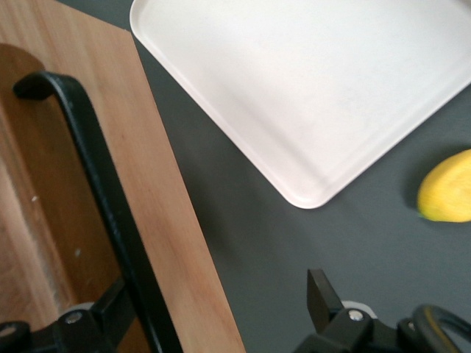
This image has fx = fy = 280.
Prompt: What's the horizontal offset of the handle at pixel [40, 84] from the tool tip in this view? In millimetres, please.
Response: 78 millimetres left to line up with the handle at pixel [40, 84].

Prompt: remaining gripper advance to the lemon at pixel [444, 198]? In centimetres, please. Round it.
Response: 12 centimetres.

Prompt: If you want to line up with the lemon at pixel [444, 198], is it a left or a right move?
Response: right

